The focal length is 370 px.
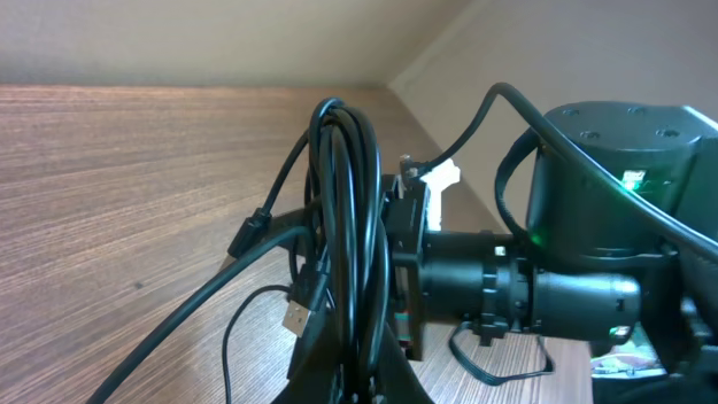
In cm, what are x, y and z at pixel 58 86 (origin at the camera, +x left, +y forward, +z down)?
(27.8, 34.2, -10.7)

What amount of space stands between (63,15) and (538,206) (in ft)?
1.288

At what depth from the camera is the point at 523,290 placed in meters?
0.192

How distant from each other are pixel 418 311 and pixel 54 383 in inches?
8.96

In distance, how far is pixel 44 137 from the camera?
0.308 meters

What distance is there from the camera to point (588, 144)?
0.498 feet

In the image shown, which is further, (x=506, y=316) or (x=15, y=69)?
(x=15, y=69)

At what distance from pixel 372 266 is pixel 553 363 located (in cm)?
74.5

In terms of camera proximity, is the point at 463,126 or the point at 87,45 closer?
the point at 87,45

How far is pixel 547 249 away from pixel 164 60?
434 millimetres

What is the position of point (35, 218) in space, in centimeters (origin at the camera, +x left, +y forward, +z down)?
(23.7, 27.0, 1.2)

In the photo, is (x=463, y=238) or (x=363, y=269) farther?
(x=463, y=238)

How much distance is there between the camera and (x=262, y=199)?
43.5 centimetres

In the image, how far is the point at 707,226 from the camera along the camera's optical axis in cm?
16.0

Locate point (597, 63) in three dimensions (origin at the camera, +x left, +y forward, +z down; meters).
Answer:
(-0.478, 0.739, -0.277)

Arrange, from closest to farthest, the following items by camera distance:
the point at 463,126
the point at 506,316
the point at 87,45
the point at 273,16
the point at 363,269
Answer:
the point at 363,269 < the point at 506,316 < the point at 87,45 < the point at 273,16 < the point at 463,126

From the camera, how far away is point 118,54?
376 millimetres

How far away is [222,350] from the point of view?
304mm

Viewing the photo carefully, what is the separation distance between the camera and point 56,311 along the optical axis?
0.248 metres

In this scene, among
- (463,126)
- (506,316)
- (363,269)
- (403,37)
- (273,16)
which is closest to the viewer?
(363,269)

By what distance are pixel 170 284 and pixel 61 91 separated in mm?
211

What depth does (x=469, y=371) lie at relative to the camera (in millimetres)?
486

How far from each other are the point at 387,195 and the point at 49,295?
0.238m
